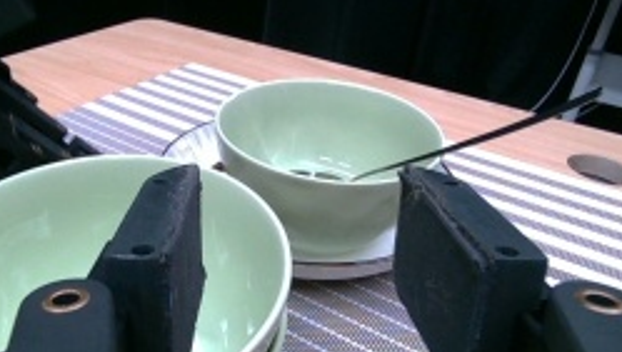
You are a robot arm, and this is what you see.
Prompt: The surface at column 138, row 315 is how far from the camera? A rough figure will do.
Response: Maybe 7 centimetres.

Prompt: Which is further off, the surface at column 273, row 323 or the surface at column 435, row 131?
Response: The more distant is the surface at column 435, row 131.

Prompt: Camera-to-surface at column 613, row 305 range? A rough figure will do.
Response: Depth: 7 centimetres.

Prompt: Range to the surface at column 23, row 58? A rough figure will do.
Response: Maybe 54 centimetres.

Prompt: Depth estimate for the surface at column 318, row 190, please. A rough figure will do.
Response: Around 25 centimetres.

